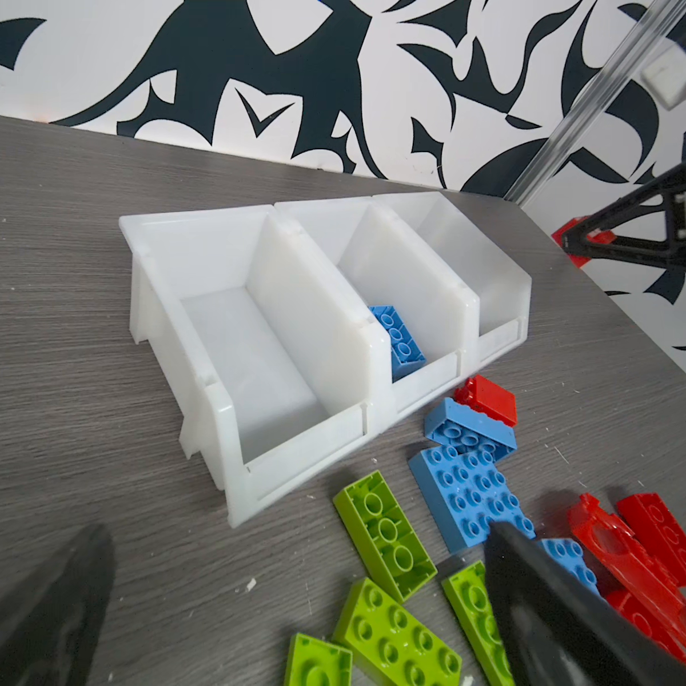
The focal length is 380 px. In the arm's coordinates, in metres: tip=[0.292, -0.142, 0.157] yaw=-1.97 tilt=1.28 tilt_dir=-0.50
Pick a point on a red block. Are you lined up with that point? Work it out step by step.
Red block: at (644, 510)
Going straight down, the gripper lands at: (196, 649)
Gap right in the picture ≈ 0.363 m
Gap up in the picture ≈ 0.096 m
Picture right, in the arm's axes = (cos(yaw), sin(yaw)) = (cos(-1.97), sin(-1.97)) = (-0.389, -0.921)
Picture up, in the arm's axes = (-sin(yaw), cos(yaw)) = (0.921, -0.389)
Move = gap right × picture right + gap up × picture up = 0.363 × (-0.389, -0.921) + 0.096 × (0.921, -0.389) = (-0.053, -0.372) m
New position = tip + move = (0.292, -0.142) + (-0.053, -0.372) = (0.239, -0.514) m
Distance to move = √((-0.053)² + (-0.372)²) = 0.376 m
Lined up (within 0.02 m)? 0.376 ≥ 0.02, so no
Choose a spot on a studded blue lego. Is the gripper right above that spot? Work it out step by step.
Studded blue lego: at (461, 482)
Going straight down, the gripper lands at: (196, 649)
Gap right in the picture ≈ 0.176 m
Gap up in the picture ≈ 0.094 m
Picture right, in the arm's axes = (cos(yaw), sin(yaw)) = (cos(-1.97), sin(-1.97)) = (-0.389, -0.921)
Picture up, in the arm's axes = (-sin(yaw), cos(yaw)) = (0.921, -0.389)
Move = gap right × picture right + gap up × picture up = 0.176 × (-0.389, -0.921) + 0.094 × (0.921, -0.389) = (0.018, -0.199) m
New position = tip + move = (0.292, -0.142) + (0.018, -0.199) = (0.310, -0.341) m
Distance to move = √(0.018² + (-0.199)²) = 0.200 m
Lined up (within 0.02 m)? 0.200 ≥ 0.02, so no
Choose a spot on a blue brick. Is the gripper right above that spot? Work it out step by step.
Blue brick: at (458, 427)
Going straight down, the gripper lands at: (196, 649)
Gap right in the picture ≈ 0.183 m
Gap up in the picture ≈ 0.135 m
Picture right, in the arm's axes = (cos(yaw), sin(yaw)) = (cos(-1.97), sin(-1.97)) = (-0.389, -0.921)
Picture up, in the arm's axes = (-sin(yaw), cos(yaw)) = (0.921, -0.389)
Move = gap right × picture right + gap up × picture up = 0.183 × (-0.389, -0.921) + 0.135 × (0.921, -0.389) = (0.053, -0.221) m
New position = tip + move = (0.292, -0.142) + (0.053, -0.221) = (0.345, -0.363) m
Distance to move = √(0.053² + (-0.221)²) = 0.227 m
Lined up (within 0.02 m)? 0.227 ≥ 0.02, so no
